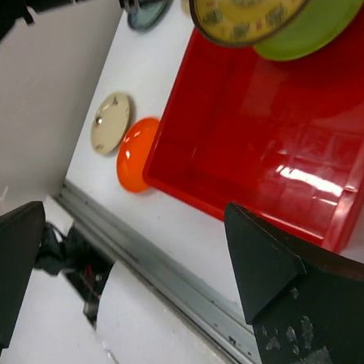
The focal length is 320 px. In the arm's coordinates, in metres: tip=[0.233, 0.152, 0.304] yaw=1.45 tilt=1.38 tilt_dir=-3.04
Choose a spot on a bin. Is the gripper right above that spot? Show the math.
Bin: at (258, 146)
Where the gripper would land: (351, 260)
Offset right in the image ≈ -0.077 m
Offset up in the image ≈ 0.159 m
Image right, in the arm's axes = (cos(yaw), sin(yaw)) = (cos(1.45), sin(1.45)) = (0.121, 0.993)
Image up, in the arm's axes = (-sin(yaw), cos(yaw)) = (-0.993, 0.121)
Move = offset right · image right + offset up · image up = -0.077 · (0.121, 0.993) + 0.159 · (-0.993, 0.121) = (-0.167, -0.057) m
New position = tip + move = (0.233, 0.152) + (-0.167, -0.057) = (0.066, 0.095) m
Distance to move = √((-0.167)² + (-0.057)²) = 0.176 m
Lined up (within 0.02 m)? 0.176 ≥ 0.02, so no
